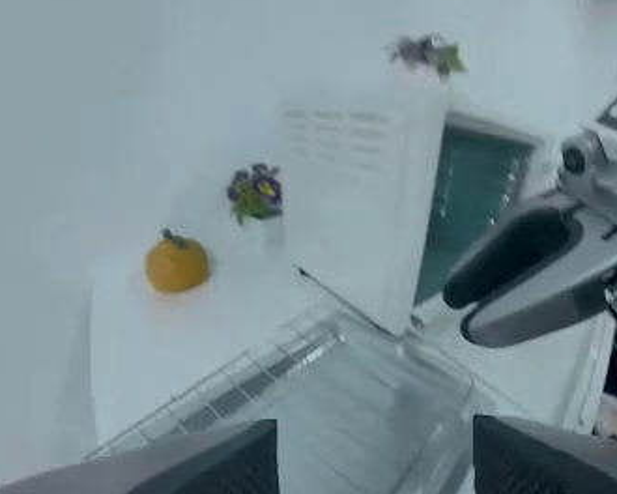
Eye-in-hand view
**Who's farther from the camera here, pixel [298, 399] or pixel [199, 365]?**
pixel [199, 365]

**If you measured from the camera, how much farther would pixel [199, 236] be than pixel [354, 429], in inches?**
13.3 inches

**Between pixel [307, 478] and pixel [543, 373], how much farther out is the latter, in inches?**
2.0 inches

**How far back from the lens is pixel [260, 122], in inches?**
21.7 inches

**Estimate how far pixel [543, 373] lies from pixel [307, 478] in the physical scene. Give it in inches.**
11.3 inches

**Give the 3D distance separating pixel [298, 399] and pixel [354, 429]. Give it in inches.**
2.5 inches

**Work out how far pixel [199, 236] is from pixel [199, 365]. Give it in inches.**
12.0 inches

